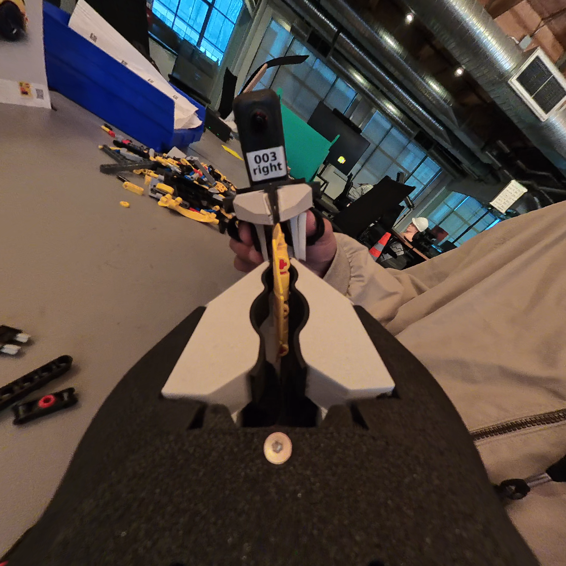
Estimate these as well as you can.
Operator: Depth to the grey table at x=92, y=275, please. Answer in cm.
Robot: 20 cm
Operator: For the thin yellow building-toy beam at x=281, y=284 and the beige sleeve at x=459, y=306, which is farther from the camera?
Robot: the beige sleeve
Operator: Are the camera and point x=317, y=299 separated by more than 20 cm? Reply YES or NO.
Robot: NO
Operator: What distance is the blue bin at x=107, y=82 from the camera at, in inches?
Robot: 16 in
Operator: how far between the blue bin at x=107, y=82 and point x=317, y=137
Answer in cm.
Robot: 109 cm
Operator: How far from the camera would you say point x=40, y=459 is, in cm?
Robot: 11 cm
